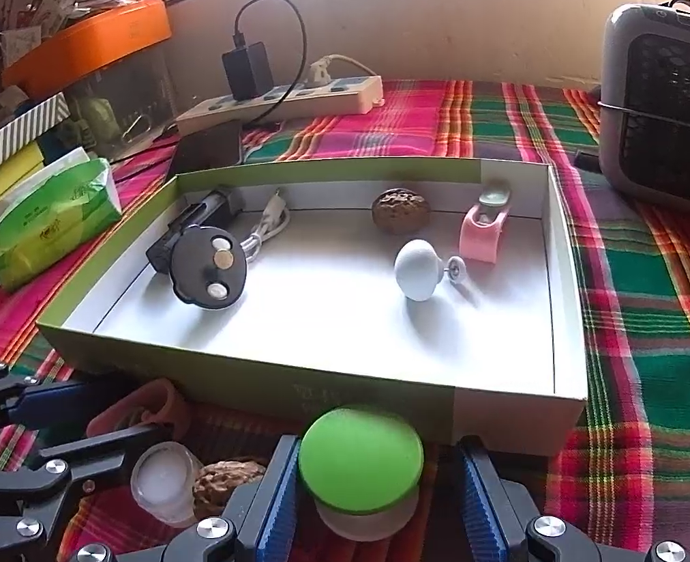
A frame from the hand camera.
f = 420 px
the white knob at pixel x=418, y=270 vs the green tissue pack at pixel x=46, y=215 farther: The green tissue pack.
nearer the camera, the shallow green-edged box at pixel x=380, y=386 or the walnut at pixel x=401, y=212: The shallow green-edged box.
depth order the green-lidded jar at pixel x=363, y=474 vs the round black-and-white holder at pixel x=207, y=276 - farther: The round black-and-white holder.
farther from viewpoint the charger at pixel x=247, y=71 vs the grey fan heater at pixel x=686, y=109: The charger.
pixel x=162, y=26 vs pixel x=652, y=38 depth delta: 0.35 m.
